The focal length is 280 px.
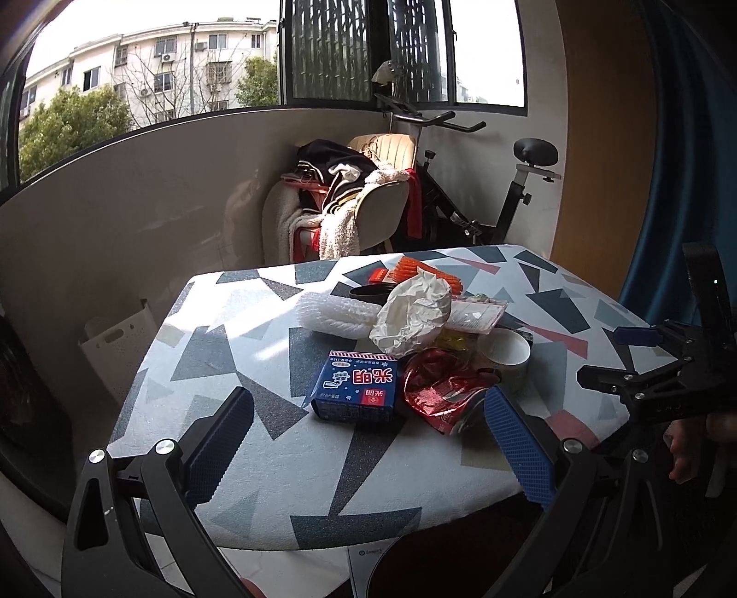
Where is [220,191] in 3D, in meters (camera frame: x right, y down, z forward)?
(-0.635, -0.497, 1.041)

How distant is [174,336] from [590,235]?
1079mm

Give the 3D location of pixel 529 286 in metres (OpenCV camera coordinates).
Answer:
(0.349, -0.043, 0.540)

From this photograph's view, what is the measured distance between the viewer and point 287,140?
1.16 metres

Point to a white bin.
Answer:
[115,349]

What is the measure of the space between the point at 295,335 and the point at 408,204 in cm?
93.1

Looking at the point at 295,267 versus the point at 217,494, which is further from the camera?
the point at 295,267

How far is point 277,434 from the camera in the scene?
0.28 metres

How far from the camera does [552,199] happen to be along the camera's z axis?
3.606 feet

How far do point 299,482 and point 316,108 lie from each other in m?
1.55

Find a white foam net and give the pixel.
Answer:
(336,315)

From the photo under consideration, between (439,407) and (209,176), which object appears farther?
(209,176)

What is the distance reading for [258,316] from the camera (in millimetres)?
478

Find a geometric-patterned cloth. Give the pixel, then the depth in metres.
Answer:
[231,349], 0.402 metres

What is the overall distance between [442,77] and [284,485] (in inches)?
81.82

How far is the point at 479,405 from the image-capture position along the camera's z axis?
24.9 centimetres

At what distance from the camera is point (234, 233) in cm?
117.2

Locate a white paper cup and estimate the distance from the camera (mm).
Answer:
(504,351), 306 mm

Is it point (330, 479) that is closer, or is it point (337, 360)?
point (330, 479)

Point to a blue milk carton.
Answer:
[354, 386]

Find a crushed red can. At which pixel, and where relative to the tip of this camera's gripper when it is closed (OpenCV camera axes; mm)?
(442, 391), offset (82, 58, 161)

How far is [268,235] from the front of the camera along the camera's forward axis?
3.960 feet

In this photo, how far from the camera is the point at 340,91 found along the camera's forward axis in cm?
143.2
